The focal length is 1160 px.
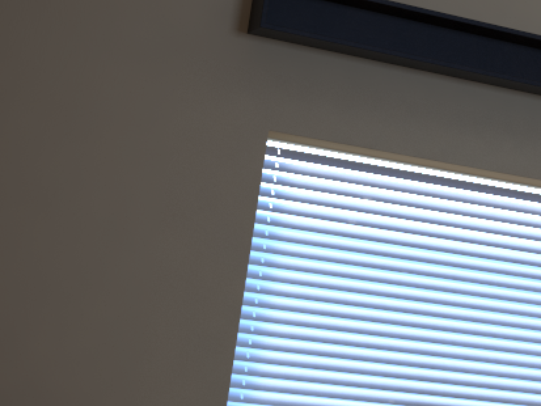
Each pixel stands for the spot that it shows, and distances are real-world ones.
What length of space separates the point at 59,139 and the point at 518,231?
7.22ft

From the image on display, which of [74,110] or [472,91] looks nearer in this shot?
[74,110]

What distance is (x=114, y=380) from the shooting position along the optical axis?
4.57m

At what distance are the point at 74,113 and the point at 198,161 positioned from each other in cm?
51

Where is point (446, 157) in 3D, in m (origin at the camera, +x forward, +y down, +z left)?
(4.93, -0.19, -0.75)

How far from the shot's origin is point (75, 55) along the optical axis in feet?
14.8

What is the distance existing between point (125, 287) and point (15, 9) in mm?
1130

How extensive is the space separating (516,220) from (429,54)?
1.02 meters

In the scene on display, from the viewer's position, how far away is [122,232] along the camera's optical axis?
4.58 metres

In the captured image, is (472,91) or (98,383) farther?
(472,91)

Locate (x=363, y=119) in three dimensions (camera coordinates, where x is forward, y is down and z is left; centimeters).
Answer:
(483, -35, -39)

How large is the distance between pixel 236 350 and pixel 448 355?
1.00 metres

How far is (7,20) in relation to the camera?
14.6 feet

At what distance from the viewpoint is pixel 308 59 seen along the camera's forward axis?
15.6 feet

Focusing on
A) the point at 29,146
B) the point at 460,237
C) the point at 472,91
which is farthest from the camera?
the point at 460,237

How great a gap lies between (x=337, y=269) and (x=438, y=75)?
3.20ft

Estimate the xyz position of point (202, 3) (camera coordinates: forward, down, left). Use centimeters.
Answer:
(465, -79, 27)

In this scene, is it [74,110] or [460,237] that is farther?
[460,237]

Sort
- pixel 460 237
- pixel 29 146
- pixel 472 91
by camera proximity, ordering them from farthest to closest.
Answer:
pixel 460 237 > pixel 472 91 > pixel 29 146

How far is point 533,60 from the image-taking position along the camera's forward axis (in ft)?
16.4

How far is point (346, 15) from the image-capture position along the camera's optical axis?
4772 millimetres

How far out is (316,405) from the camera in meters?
5.16

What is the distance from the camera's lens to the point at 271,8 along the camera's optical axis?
469 cm
